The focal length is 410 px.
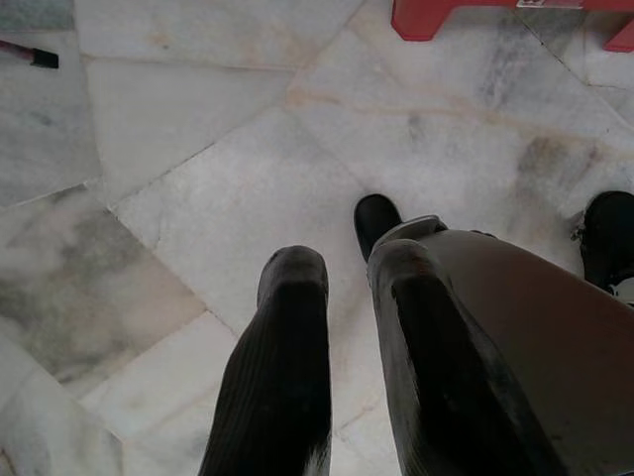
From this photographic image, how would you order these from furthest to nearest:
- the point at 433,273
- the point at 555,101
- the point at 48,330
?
the point at 48,330 → the point at 555,101 → the point at 433,273

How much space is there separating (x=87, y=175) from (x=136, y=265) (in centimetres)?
16.2

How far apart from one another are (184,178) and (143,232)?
0.11m

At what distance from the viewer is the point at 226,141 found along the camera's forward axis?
613mm

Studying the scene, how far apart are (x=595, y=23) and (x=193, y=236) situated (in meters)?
0.66

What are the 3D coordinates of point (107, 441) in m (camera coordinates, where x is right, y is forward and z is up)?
(-0.380, 0.713, -0.362)

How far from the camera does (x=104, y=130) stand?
625 millimetres

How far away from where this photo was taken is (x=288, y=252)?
93mm

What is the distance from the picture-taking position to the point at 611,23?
0.55 meters

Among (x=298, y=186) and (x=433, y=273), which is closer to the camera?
(x=433, y=273)

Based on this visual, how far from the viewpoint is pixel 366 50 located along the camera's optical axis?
580mm

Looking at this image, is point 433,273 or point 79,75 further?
point 79,75

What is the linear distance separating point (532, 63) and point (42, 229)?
0.80m

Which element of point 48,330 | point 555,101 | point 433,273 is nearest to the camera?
point 433,273

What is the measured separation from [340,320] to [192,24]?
501 millimetres

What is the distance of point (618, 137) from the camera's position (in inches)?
22.54

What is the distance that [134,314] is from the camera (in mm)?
666

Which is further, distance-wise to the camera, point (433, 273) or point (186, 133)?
point (186, 133)

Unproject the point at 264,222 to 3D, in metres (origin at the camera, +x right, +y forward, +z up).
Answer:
(-0.088, 0.626, 0.025)

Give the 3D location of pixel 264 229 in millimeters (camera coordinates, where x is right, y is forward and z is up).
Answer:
(-87, 628, 14)

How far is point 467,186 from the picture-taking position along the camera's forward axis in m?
0.60

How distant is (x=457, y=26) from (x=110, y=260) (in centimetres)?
64.0

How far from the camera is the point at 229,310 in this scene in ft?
2.13
